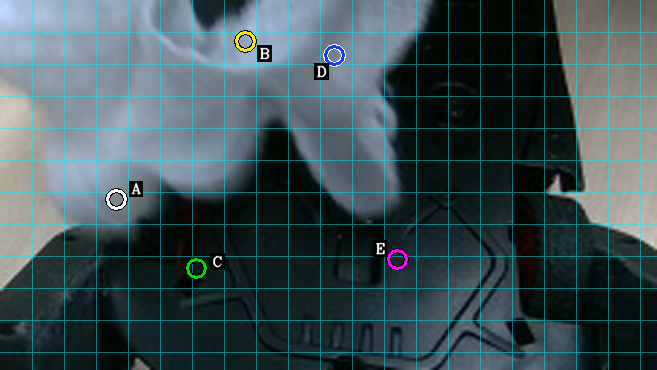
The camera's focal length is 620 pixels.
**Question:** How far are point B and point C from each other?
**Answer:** I get 1.1in.

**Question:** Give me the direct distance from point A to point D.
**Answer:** About 1.2in.

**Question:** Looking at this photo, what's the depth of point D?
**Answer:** Approximately 2.6in.

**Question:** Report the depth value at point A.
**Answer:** It's about 2.9in away.

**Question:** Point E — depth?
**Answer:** Depth: 3.0in.

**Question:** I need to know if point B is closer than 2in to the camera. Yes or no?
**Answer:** no

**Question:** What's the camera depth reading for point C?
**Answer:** 3.0in.

